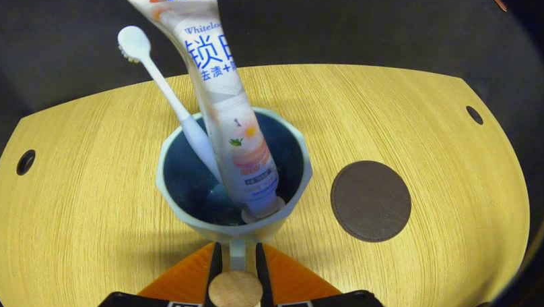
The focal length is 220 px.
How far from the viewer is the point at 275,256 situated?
0.121 metres

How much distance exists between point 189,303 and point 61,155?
12.79 inches

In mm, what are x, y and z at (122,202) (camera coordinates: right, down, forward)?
(-163, 63, 192)

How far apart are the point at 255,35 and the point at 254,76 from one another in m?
0.077

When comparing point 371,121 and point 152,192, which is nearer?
point 152,192

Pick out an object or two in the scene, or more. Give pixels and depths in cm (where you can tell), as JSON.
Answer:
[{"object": "pale blue cup", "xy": [189, 219], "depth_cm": 10.1}, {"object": "dark round coaster", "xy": [370, 200], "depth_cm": 22.0}, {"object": "white toothpaste tube", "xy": [220, 100]}, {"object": "wooden desktop", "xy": [85, 208], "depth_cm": 17.8}, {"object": "round wooden knob", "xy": [235, 290], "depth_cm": 7.9}, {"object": "white toothbrush", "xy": [198, 140]}]

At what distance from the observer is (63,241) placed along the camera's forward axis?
0.147m

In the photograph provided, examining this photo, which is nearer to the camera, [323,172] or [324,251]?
[324,251]

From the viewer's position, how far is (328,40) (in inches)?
11.12

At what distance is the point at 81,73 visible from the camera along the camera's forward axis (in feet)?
0.715

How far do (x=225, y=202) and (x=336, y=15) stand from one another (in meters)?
0.310

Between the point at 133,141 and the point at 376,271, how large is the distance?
340 mm

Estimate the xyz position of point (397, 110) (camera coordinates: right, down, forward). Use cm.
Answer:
(20.9, -7.8, 30.4)

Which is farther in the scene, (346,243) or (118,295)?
(346,243)

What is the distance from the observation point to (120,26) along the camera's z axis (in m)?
0.182

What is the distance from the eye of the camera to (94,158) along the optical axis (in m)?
0.215

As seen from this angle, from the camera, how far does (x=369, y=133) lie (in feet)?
0.891

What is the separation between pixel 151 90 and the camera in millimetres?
288
